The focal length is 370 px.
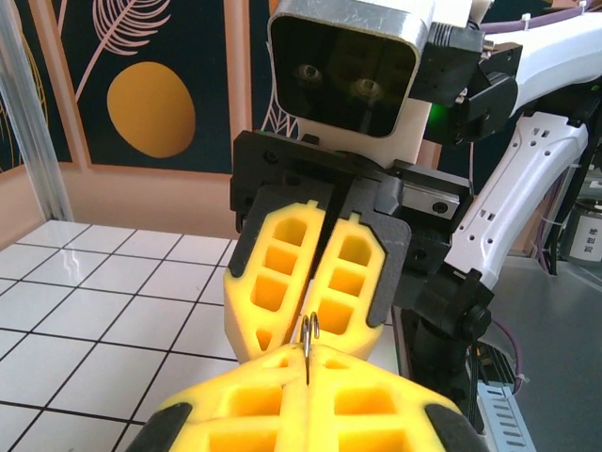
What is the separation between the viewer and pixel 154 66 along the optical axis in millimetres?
672

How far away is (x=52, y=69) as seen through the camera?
69.7 cm

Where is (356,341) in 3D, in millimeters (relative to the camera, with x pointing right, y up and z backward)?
(18, -34, -113)

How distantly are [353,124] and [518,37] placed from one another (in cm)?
26.0

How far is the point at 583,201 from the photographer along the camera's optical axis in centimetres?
66.0

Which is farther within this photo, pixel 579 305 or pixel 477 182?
pixel 477 182

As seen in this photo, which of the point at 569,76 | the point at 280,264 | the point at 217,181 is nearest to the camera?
the point at 280,264

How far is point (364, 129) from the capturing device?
13.1 cm

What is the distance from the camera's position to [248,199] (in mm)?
171

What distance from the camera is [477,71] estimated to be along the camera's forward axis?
0.227 meters

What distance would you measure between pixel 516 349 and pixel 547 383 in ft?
0.161

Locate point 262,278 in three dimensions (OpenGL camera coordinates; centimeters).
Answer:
(-1.2, -1.6, -12.2)

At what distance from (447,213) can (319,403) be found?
0.372 feet

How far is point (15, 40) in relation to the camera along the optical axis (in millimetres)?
671

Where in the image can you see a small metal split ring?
(310, 331)

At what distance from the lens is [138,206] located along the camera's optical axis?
81.0cm

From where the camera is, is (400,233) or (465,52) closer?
(465,52)

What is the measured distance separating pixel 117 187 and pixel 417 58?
818mm
